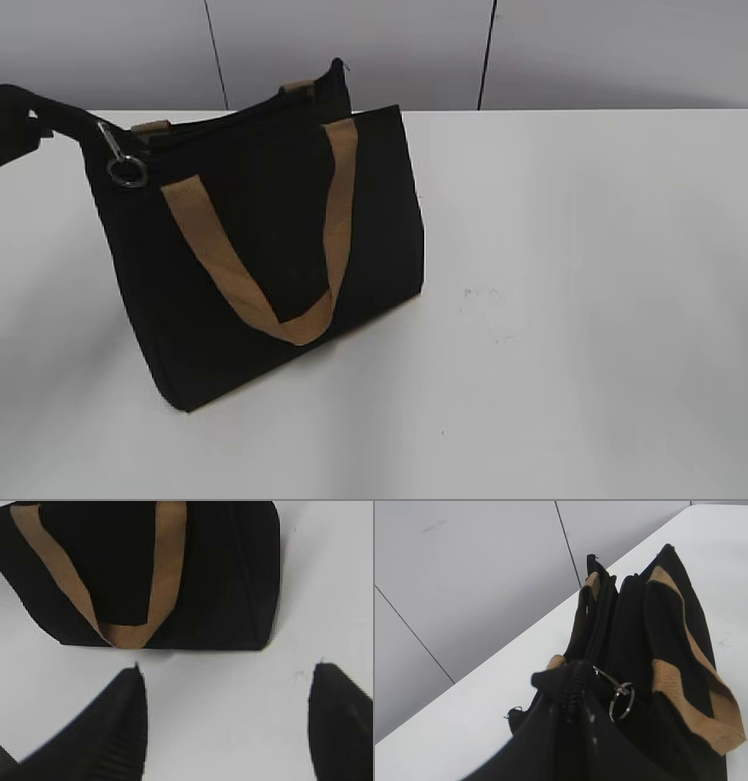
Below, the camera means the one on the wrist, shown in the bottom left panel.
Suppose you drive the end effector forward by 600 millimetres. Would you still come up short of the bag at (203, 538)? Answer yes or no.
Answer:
No.
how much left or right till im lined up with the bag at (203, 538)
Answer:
16 millimetres left.
